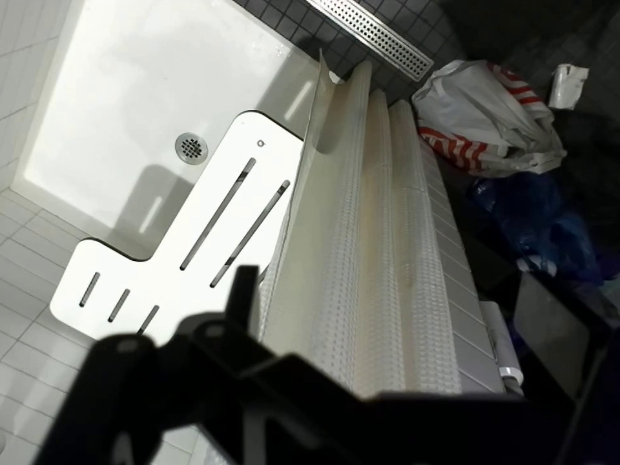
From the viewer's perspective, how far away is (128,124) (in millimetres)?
1760

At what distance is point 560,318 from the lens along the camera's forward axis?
135 mm

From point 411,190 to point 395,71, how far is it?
0.713m

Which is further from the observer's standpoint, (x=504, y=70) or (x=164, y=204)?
(x=164, y=204)

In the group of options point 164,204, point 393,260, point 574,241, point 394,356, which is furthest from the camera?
point 164,204

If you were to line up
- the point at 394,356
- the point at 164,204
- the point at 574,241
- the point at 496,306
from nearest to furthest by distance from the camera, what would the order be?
the point at 394,356 < the point at 496,306 < the point at 574,241 < the point at 164,204

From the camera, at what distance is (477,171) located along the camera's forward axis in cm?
151.3

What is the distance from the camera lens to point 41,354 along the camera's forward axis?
1427mm

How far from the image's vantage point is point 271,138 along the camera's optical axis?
1077 mm

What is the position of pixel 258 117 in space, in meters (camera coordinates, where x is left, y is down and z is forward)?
(0.116, -0.257, 1.052)

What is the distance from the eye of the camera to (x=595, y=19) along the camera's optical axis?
4.682 ft

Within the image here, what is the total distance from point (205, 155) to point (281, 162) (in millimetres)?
774

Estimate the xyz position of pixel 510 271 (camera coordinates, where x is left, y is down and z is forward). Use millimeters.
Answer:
(-588, 115, 1396)

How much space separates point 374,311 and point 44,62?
1495 millimetres

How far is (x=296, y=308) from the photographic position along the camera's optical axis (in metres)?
0.548

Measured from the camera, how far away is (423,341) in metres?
0.611

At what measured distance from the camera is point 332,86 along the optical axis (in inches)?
59.56

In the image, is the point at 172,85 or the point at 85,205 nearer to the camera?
the point at 172,85

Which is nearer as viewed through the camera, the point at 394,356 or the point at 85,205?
the point at 394,356

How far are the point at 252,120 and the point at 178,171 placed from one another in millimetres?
874

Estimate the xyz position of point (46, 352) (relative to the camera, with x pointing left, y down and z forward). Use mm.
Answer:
(806, 369, 1441)

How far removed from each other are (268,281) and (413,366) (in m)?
0.205

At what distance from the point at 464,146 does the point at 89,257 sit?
116.1 centimetres
